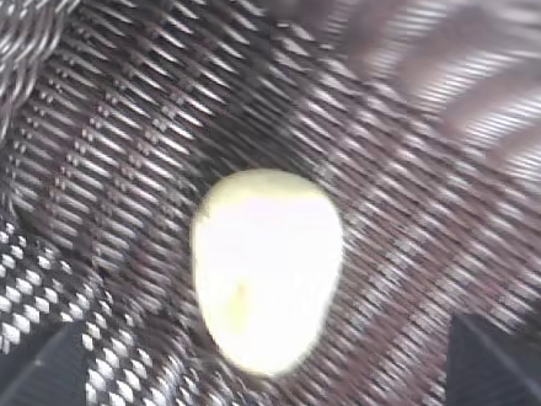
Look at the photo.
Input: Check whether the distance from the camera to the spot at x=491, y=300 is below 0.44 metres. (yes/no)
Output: Yes
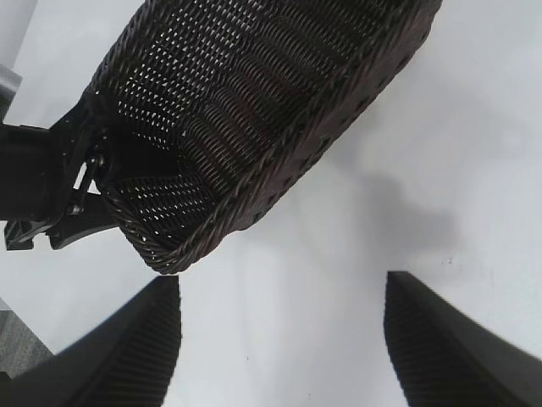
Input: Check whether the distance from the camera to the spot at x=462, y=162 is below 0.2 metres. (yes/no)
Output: No
